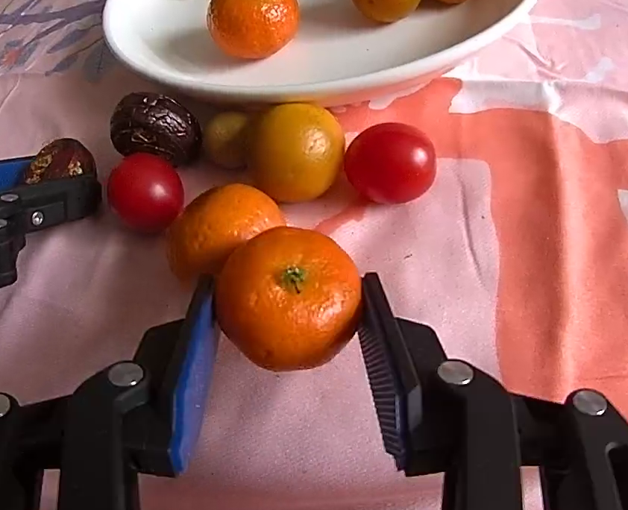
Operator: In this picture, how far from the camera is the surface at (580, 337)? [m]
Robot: 0.132 meters.
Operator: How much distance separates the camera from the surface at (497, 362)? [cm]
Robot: 13.6 centimeters.
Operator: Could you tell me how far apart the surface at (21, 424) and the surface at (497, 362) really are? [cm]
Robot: 12.9 centimeters.
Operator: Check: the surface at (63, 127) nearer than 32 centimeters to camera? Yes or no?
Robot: Yes.
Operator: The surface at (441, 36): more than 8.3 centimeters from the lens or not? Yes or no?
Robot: Yes.
